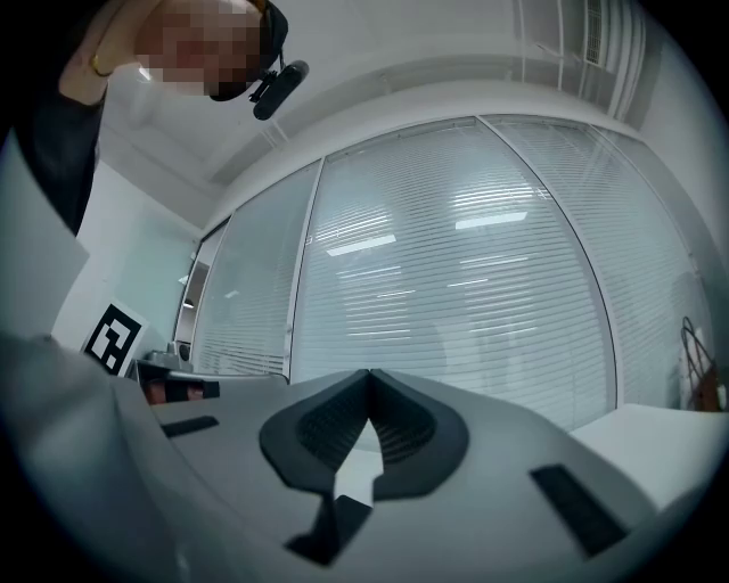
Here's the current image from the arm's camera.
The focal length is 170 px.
Input: State how much farther from the camera the spot at (x=281, y=158) is than the spot at (x=473, y=156). [cm]
Output: 77.5 centimeters
Input: What is the true 3D distance from the spot at (x=270, y=350) to the spot at (x=473, y=156) (cm)?
Output: 123.2 centimeters
Input: I'd like the distance from the camera to the spot at (x=212, y=353). [cm]
Output: 76.9 centimeters
Input: The spot at (x=308, y=252): less than 100 centimeters from camera? Answer yes or no.
Output: yes
Input: How far off is the spot at (x=341, y=247) from whoever took this picture (cm)?
Output: 68.0 centimeters
